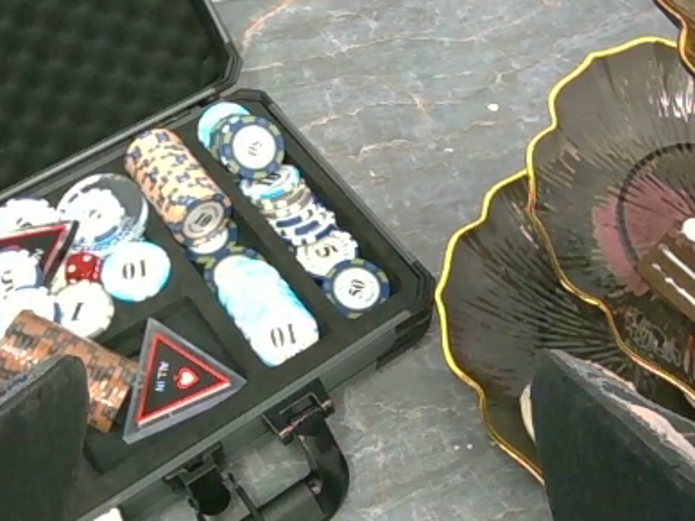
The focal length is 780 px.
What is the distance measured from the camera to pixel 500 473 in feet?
1.426

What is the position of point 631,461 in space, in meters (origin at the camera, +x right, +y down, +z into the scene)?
(0.037, 0.026, 0.102)

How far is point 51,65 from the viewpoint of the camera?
0.501 m

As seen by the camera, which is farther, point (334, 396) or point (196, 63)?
point (196, 63)

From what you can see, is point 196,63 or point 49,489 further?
point 196,63

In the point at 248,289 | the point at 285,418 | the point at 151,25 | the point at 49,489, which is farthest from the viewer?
the point at 151,25

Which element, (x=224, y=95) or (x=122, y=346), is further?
(x=224, y=95)

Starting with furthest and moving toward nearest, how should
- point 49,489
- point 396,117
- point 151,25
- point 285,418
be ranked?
point 396,117
point 151,25
point 285,418
point 49,489

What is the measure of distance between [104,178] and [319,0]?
0.896 feet

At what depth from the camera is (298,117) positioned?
0.583m

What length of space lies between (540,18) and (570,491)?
1.900 feet

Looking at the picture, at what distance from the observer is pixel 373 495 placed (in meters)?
0.428

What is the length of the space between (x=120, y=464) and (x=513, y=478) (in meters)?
0.213

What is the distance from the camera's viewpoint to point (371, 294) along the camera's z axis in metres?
0.452

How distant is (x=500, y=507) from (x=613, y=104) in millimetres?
219

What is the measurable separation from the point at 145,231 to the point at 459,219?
8.21 inches

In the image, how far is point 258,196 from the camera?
18.94 inches

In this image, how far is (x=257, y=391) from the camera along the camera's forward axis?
1.348 feet

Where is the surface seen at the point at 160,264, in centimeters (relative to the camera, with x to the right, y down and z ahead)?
(-10.9, 0.2, 44.8)

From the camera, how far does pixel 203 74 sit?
53.2 centimetres

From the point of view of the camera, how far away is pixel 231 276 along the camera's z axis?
45.1 cm

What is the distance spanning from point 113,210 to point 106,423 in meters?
0.142

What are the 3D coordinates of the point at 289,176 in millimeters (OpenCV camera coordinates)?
(-37, -53, 490)
